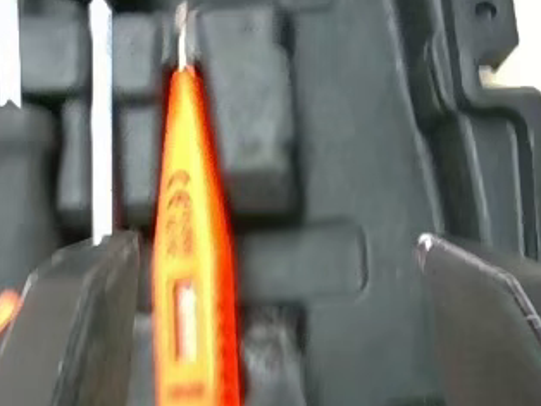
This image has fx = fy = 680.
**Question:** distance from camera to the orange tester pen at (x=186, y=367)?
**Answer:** 0.144 meters

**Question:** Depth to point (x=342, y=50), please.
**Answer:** 0.182 meters

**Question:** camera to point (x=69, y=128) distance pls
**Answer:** 0.165 meters

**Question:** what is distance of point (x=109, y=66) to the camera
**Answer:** 0.168 meters

